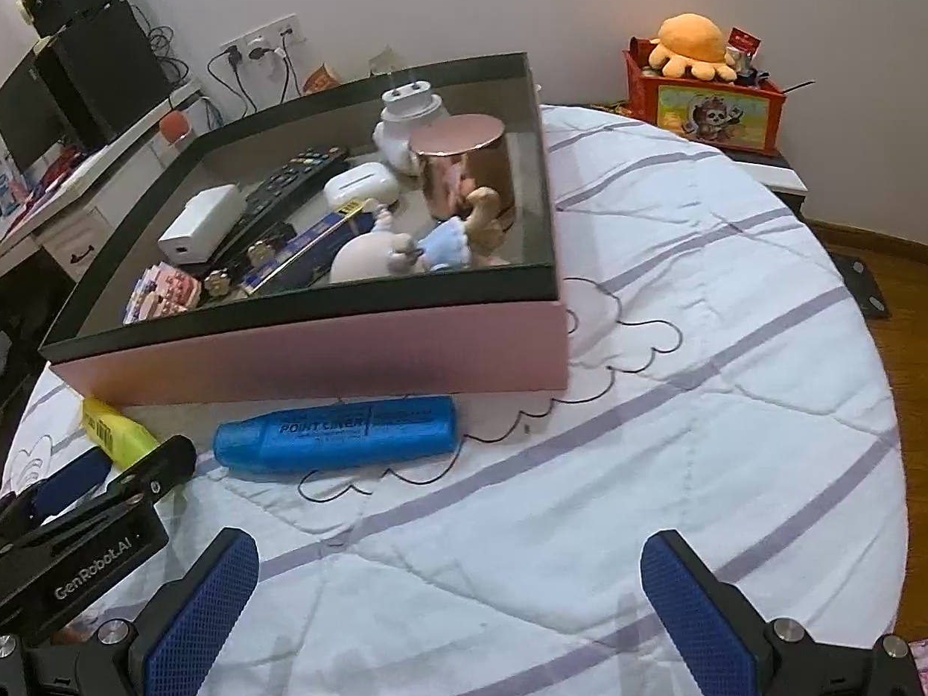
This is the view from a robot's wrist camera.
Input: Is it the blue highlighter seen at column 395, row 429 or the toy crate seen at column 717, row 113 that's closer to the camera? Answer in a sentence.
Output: Depth-wise, of the blue highlighter seen at column 395, row 429 and the toy crate seen at column 717, row 113, the nearer is the blue highlighter.
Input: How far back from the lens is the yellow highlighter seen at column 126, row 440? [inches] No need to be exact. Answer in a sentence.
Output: The estimated depth of the yellow highlighter seen at column 126, row 440 from the camera is 7 inches.
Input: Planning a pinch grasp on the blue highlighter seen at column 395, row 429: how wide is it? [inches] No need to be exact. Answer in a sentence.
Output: For the blue highlighter seen at column 395, row 429, the width is 1 inch.
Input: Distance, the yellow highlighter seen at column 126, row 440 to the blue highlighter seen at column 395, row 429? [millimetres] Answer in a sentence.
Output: A straight line from the yellow highlighter seen at column 126, row 440 to the blue highlighter seen at column 395, row 429 would be 143 millimetres long.
